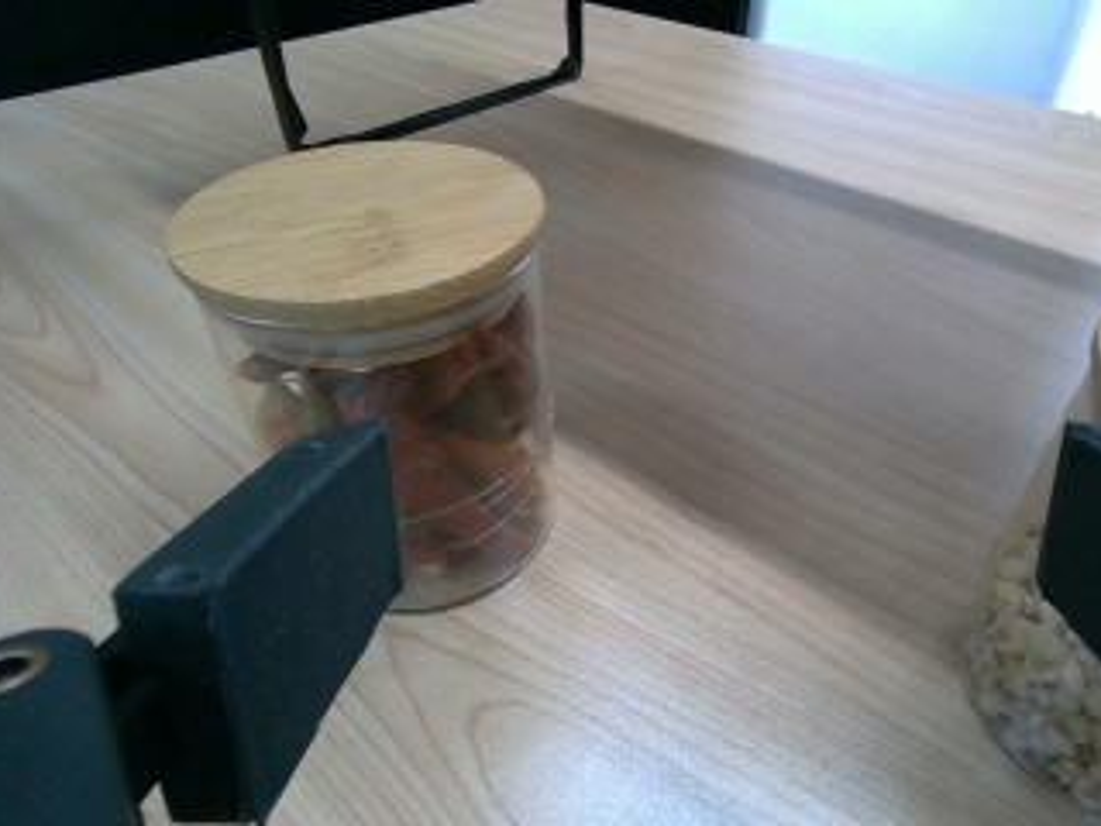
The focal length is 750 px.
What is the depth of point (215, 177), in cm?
34.8
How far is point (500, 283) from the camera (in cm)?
13.2
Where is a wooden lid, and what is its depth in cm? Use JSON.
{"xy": [362, 235], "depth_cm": 13.2}
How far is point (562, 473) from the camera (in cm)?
20.7
